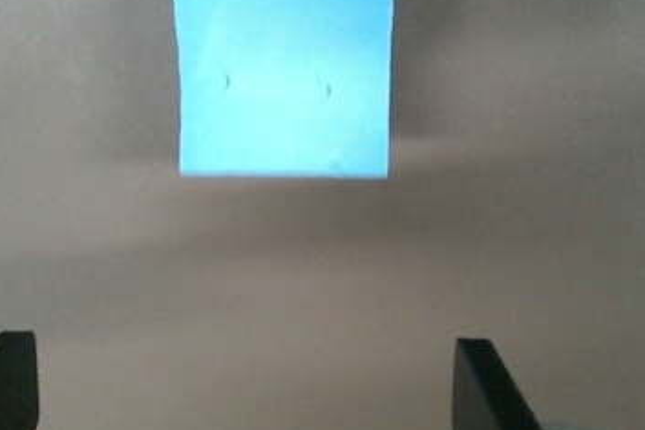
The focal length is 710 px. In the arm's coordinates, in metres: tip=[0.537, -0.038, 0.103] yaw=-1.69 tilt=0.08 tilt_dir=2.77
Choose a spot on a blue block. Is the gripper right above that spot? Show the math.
Blue block: at (282, 44)
Going straight down, the gripper lands at: (269, 229)
Error right in the picture: about 0.009 m
Error up in the picture: about 0.075 m
Picture right, in the arm's axes = (cos(yaw), sin(yaw)) = (cos(-1.69), sin(-1.69)) = (-0.119, -0.993)
Picture up, in the arm's axes = (-sin(yaw), cos(yaw)) = (0.993, -0.119)
Move = error right * picture right + error up * picture up = 0.009 * (-0.119, -0.993) + 0.075 * (0.993, -0.119) = (0.073, -0.018) m
Target = tip + move = (0.537, -0.038) + (0.073, -0.018) = (0.610, -0.056) m
Length of the move = sqrt(0.073^2 + (-0.018)^2) = 0.075 m
Lined up (within 0.02 m)? 0.075 >= 0.02, so no
